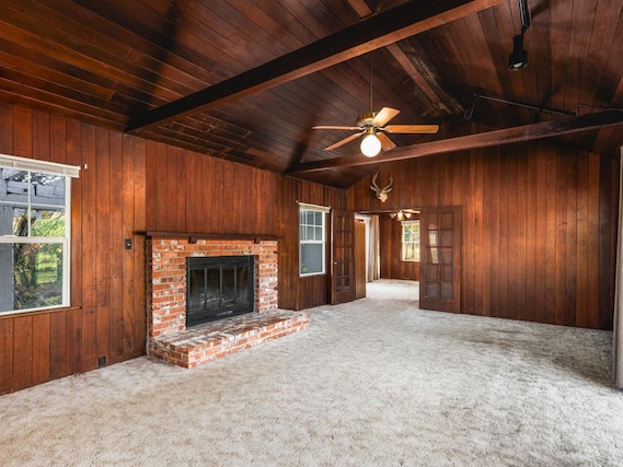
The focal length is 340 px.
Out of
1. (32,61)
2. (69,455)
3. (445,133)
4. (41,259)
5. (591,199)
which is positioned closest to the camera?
(69,455)

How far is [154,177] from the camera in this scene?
431 cm

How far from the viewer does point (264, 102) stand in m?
4.20

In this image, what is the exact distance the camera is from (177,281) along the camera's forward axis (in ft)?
14.2

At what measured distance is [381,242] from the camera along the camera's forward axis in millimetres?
12474

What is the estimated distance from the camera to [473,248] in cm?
659

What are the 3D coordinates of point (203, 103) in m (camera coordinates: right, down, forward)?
(-0.99, -1.18, 3.13)

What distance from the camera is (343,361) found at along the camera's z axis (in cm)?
388

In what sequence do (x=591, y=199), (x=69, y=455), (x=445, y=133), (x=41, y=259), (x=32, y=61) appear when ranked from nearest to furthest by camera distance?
(x=69, y=455)
(x=32, y=61)
(x=41, y=259)
(x=591, y=199)
(x=445, y=133)

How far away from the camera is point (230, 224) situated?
5283 millimetres

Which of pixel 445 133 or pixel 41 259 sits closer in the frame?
pixel 41 259

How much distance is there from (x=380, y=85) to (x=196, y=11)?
2609 millimetres

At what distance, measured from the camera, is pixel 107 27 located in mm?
2571

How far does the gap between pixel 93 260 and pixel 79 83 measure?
1775 mm

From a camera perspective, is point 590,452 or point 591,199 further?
point 591,199

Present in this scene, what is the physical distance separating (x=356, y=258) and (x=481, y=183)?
3075 millimetres

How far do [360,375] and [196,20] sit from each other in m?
3.50

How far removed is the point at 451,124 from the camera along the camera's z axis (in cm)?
665

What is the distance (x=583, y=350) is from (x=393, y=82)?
4212 millimetres

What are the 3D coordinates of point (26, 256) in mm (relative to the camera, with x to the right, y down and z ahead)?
(-2761, 223, 3326)

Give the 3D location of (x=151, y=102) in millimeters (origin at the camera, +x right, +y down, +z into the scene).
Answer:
(-1658, -1362, 3564)

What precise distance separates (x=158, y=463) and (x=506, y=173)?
6.61 m
